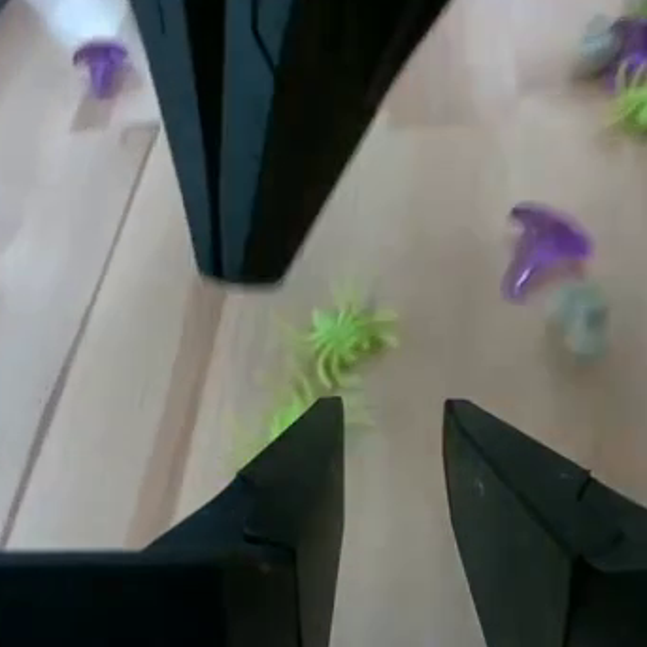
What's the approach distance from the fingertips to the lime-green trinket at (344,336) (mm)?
53

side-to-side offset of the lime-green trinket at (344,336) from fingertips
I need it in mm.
left: 9

